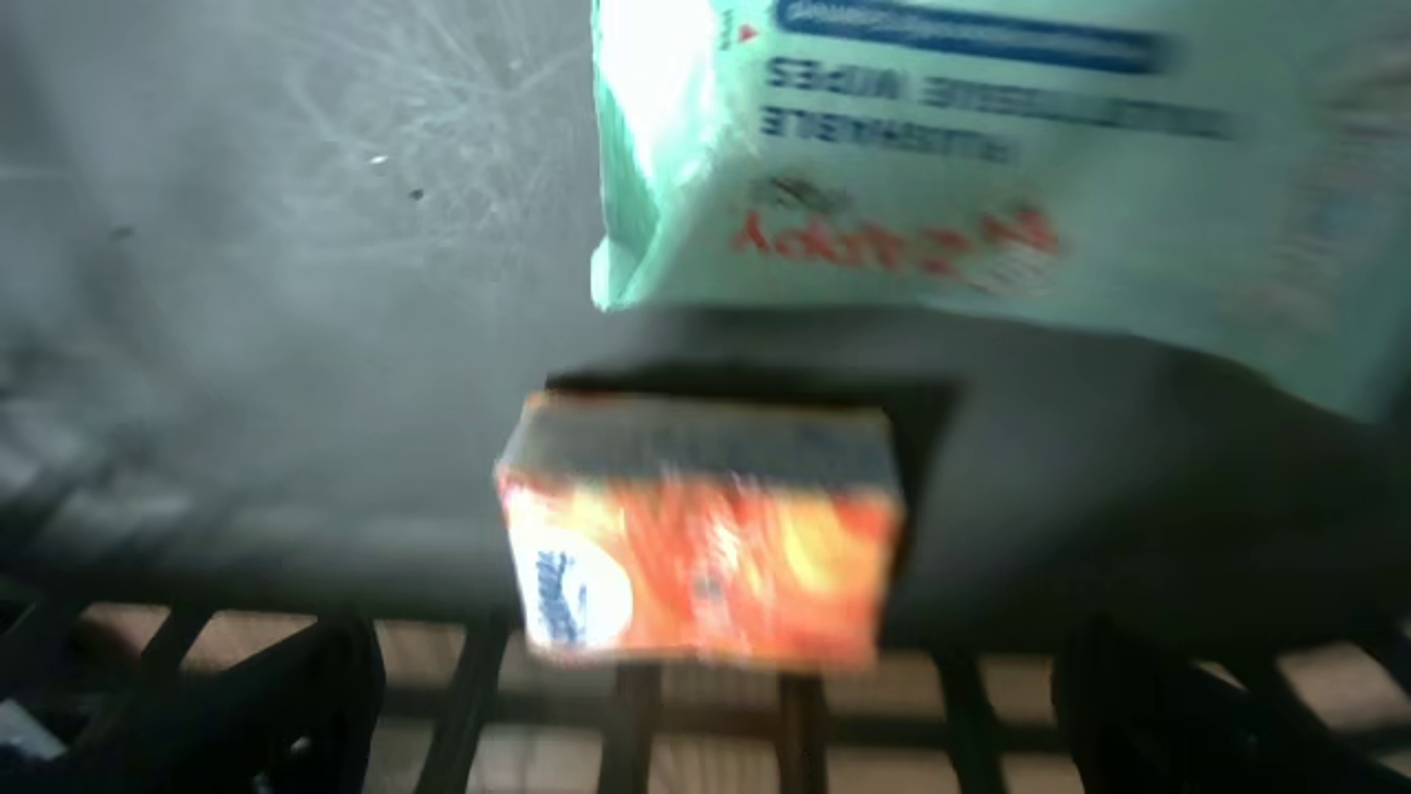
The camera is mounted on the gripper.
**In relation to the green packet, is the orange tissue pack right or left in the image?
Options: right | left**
left

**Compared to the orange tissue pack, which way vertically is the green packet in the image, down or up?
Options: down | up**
up

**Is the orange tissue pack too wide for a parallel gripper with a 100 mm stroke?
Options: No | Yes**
No

